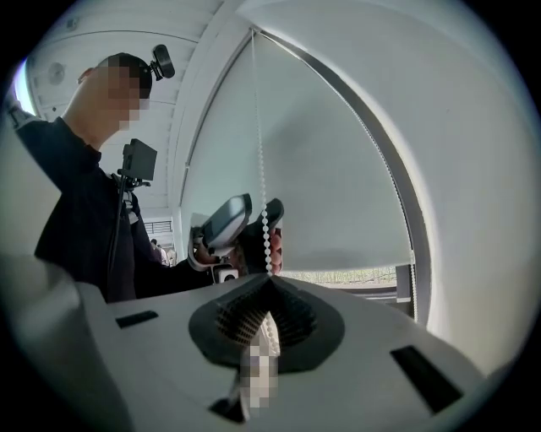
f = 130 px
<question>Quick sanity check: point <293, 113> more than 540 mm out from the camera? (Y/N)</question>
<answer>N</answer>
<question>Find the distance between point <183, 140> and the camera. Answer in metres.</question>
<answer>Approximately 1.264 m</answer>
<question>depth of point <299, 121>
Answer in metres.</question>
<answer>Approximately 0.328 m</answer>
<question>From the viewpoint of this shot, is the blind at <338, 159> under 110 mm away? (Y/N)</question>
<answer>N</answer>
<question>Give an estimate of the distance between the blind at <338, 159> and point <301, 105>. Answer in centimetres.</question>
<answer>Approximately 21.9 cm</answer>
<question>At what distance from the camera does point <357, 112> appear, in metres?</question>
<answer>Approximately 0.207 m</answer>
